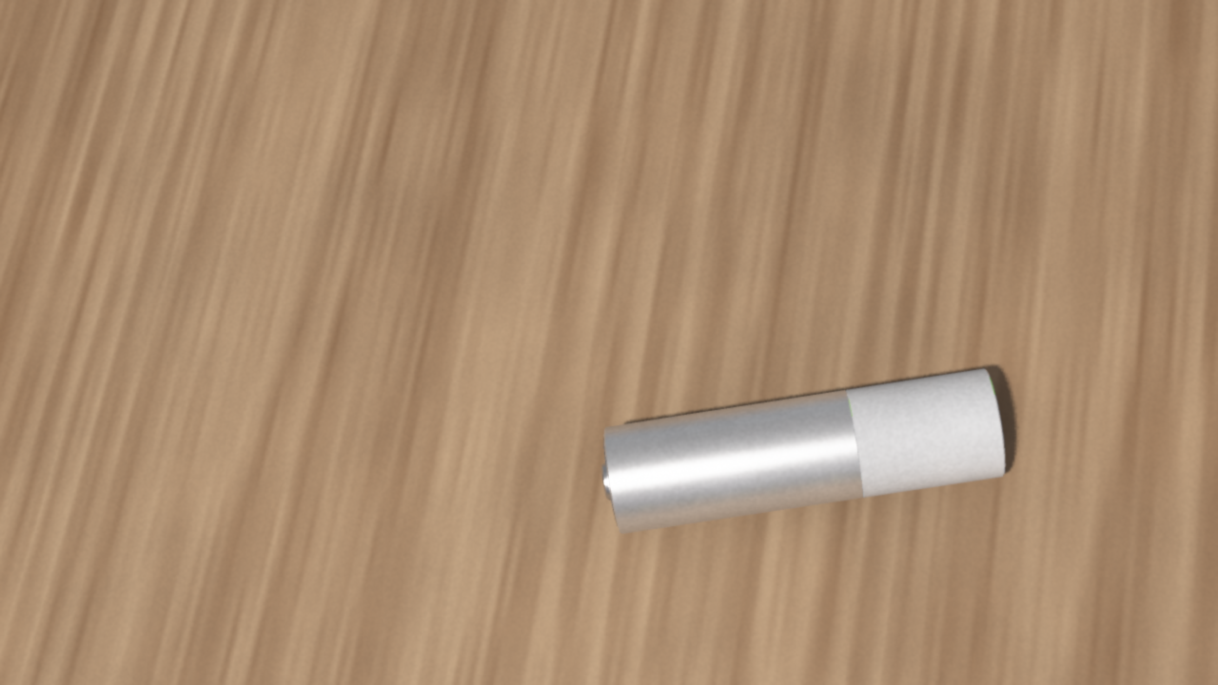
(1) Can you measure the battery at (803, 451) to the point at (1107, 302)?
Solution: 64 millimeters
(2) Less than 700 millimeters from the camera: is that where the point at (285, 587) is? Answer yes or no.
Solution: yes
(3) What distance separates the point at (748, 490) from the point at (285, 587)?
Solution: 84 millimeters
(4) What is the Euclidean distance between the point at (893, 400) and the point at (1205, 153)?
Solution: 79 millimeters
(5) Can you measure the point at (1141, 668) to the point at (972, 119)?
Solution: 103 millimeters
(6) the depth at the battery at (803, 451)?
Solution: 308 millimeters
